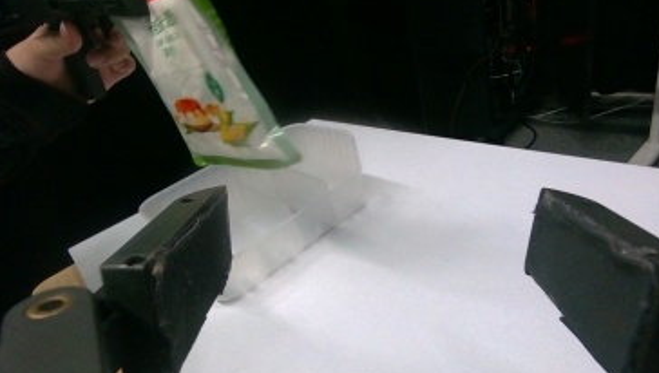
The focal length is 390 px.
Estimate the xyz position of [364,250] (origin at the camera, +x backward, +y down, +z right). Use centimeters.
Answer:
(-41.9, 6.9, 3.8)

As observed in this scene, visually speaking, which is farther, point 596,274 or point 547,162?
point 547,162

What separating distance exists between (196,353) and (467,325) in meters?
0.239

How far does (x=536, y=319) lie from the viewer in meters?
0.291

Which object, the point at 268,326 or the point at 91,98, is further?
the point at 91,98

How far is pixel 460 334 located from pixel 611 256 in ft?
0.849

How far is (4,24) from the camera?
39.71 inches

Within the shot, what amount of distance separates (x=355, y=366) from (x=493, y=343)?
10.5 cm

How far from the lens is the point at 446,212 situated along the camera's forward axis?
0.438 m

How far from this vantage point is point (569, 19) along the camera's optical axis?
1.835m

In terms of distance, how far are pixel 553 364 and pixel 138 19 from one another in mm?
407

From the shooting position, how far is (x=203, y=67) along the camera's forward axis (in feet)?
1.037

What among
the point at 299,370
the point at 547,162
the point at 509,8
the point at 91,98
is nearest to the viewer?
the point at 299,370

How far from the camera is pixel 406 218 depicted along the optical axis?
17.68 inches

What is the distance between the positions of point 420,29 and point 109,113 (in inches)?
47.32

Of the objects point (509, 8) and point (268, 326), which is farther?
point (509, 8)

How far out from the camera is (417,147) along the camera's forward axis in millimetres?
602

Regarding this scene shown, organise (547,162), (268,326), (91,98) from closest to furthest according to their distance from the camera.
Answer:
(268,326)
(91,98)
(547,162)

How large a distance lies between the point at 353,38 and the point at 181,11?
4.914ft

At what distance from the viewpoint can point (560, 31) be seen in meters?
1.887

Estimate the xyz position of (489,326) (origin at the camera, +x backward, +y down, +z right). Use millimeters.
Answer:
(-297, 108, 124)

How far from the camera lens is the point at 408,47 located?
1685 mm

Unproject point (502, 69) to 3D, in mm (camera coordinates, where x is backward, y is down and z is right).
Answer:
(-1840, -551, 817)
